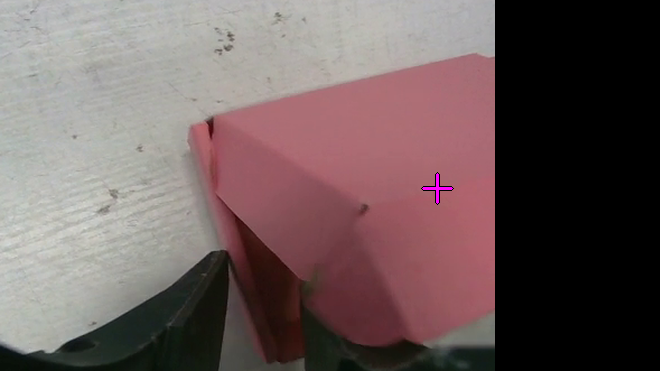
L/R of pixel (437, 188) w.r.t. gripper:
right
